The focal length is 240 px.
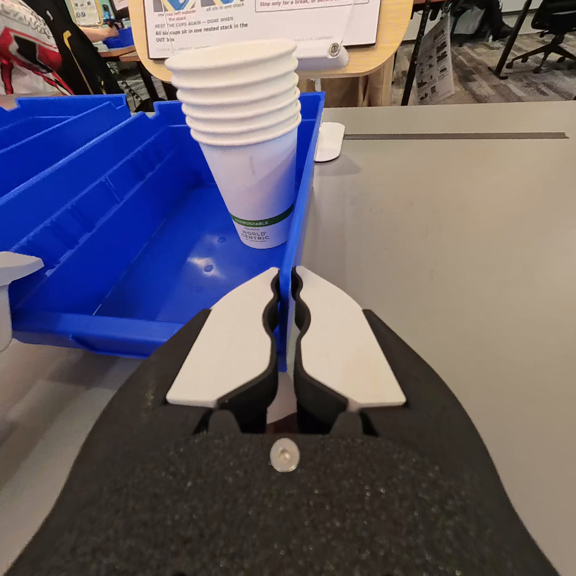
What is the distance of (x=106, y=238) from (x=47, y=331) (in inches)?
4.45

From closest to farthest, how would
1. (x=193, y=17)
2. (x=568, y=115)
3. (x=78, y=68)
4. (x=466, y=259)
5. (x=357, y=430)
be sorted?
(x=357, y=430)
(x=466, y=259)
(x=193, y=17)
(x=568, y=115)
(x=78, y=68)

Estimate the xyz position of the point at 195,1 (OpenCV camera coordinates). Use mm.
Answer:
(-110, -341, 287)

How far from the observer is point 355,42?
0.27 meters

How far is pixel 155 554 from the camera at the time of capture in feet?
0.12

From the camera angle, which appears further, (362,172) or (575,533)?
(362,172)

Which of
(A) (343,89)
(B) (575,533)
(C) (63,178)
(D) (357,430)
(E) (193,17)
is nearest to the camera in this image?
(D) (357,430)

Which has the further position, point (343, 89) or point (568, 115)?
point (343, 89)

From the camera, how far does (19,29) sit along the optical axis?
72.0cm

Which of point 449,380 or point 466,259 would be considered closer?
point 449,380

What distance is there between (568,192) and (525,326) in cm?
22.7

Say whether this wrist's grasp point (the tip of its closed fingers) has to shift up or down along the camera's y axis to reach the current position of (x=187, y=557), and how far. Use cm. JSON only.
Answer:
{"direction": "down", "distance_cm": 5.1}

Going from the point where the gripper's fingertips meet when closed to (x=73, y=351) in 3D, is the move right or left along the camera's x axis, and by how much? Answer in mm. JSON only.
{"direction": "left", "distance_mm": 181}

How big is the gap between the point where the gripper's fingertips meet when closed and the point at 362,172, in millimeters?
289

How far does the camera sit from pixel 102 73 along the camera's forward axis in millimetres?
1101

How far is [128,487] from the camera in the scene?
0.146ft

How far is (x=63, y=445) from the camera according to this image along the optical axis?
0.16 m

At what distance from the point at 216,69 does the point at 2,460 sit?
0.28 metres

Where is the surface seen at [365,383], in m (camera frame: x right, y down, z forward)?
(0.022, 0.027, 0.068)

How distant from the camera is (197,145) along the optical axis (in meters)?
0.32

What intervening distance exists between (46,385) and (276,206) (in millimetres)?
235

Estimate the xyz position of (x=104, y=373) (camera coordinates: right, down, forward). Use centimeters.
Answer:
(-14.4, 6.8, 19.0)

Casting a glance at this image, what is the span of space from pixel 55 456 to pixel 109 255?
6.53 inches

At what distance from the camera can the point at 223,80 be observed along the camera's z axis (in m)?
0.15

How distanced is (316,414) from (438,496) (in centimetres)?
3.5

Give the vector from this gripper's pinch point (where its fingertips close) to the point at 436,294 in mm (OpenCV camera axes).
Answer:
(131, 15, 68)

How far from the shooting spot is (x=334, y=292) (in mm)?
104
